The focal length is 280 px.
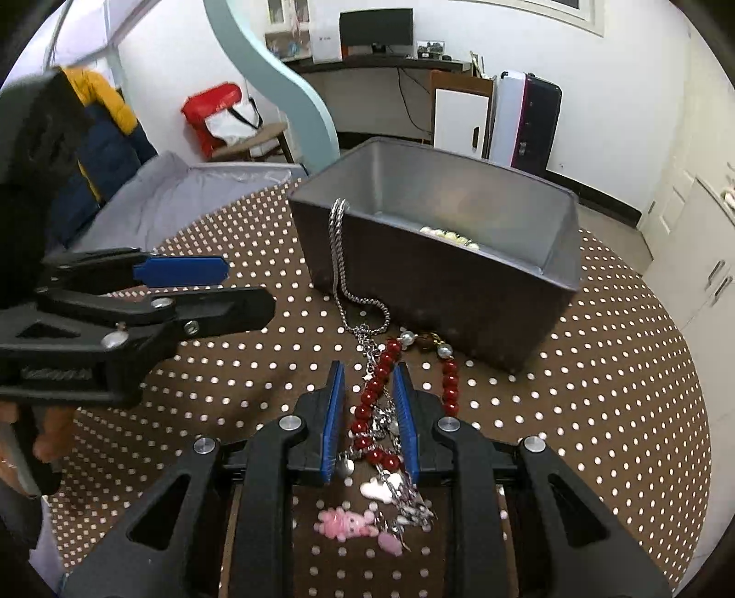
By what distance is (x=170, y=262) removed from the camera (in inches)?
5.03

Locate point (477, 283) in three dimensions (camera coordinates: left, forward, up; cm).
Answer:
(-4.4, 10.7, 0.7)

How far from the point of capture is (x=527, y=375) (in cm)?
13.2

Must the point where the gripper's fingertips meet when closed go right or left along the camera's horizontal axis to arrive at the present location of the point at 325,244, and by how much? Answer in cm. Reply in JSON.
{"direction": "left", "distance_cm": 2.2}

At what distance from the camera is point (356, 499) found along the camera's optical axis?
0.102 m

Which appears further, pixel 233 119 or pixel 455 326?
pixel 233 119

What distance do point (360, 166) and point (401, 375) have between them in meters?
0.134

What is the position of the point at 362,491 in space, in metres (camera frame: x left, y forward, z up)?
(0.002, 0.103, -0.082)

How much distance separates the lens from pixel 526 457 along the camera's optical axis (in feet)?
0.188

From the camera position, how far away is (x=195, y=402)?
132 mm

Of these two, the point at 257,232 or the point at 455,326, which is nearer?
the point at 455,326

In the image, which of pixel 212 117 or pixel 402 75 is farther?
pixel 402 75

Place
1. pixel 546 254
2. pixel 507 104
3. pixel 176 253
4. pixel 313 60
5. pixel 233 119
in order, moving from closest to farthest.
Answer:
1. pixel 546 254
2. pixel 176 253
3. pixel 507 104
4. pixel 233 119
5. pixel 313 60

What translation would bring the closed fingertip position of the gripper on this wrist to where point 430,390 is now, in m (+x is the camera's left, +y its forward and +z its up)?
(-0.030, 0.004, -0.007)

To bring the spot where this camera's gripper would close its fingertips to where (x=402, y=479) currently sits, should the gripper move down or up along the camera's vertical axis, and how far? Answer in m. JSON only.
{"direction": "down", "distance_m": 0.038}

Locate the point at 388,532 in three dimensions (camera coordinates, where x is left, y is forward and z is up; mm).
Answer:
(-9, 89, -96)

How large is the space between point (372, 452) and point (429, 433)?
4.5cm

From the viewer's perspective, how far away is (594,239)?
19.7 centimetres

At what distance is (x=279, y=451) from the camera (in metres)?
0.063

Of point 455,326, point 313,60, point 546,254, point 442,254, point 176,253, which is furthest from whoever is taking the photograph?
point 313,60

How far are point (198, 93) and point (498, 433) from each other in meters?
1.895

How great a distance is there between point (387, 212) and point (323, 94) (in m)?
2.292

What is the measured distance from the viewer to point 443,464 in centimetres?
6.4

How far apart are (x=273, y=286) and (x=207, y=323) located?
0.102 metres

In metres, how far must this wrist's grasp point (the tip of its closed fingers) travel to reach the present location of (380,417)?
0.018

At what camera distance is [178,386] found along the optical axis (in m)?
0.138

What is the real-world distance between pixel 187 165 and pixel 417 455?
3.857 feet
